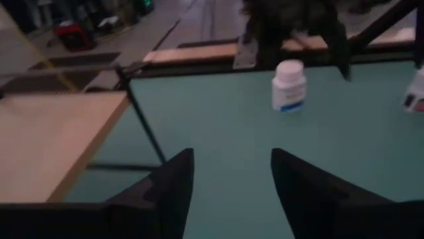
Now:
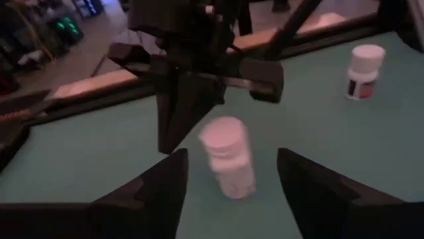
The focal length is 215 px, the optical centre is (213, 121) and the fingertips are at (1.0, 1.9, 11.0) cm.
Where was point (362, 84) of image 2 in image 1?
[420, 100]
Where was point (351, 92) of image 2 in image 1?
[407, 105]
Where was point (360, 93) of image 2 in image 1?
[417, 107]
